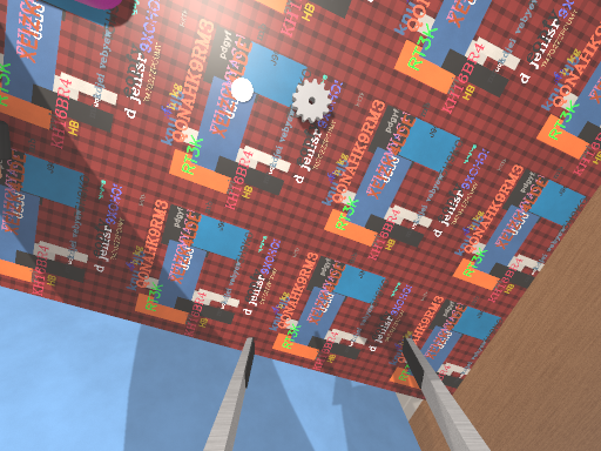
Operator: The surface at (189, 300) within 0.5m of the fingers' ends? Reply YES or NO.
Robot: YES
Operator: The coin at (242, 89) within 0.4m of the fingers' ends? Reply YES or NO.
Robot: YES
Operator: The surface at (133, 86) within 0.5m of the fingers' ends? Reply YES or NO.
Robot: YES
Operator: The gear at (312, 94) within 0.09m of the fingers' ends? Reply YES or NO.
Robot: NO
